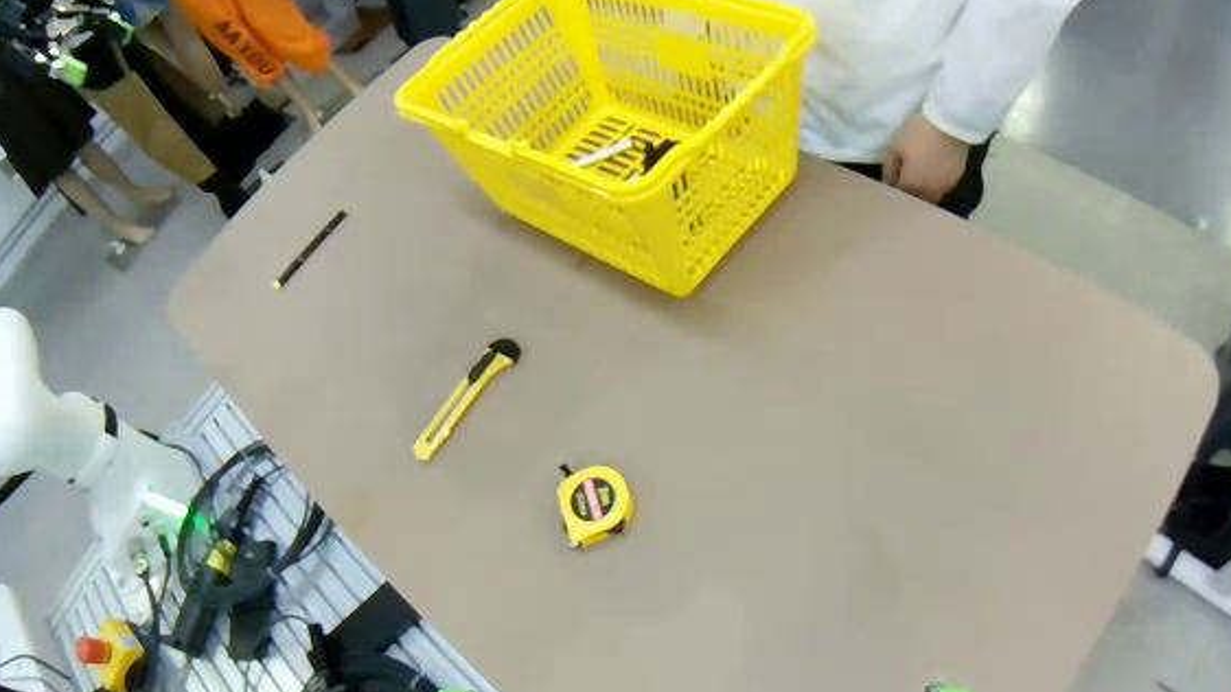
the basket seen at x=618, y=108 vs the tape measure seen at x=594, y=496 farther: basket
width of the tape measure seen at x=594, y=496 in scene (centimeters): 6.3
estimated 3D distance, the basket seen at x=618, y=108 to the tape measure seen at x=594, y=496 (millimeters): 494
